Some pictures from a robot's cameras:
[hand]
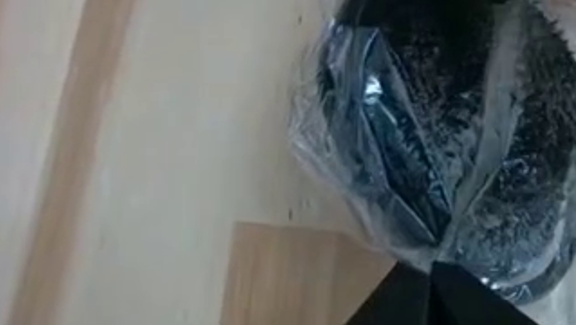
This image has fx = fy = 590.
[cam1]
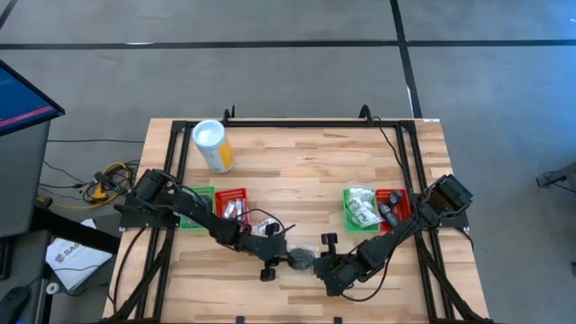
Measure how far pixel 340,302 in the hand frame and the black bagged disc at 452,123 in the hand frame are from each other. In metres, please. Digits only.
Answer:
0.049
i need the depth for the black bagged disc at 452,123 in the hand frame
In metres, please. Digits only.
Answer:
0.131
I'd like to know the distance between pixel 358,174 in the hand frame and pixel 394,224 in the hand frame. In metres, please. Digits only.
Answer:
0.013
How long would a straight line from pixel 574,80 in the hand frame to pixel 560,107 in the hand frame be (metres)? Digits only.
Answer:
0.010
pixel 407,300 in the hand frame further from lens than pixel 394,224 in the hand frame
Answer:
no
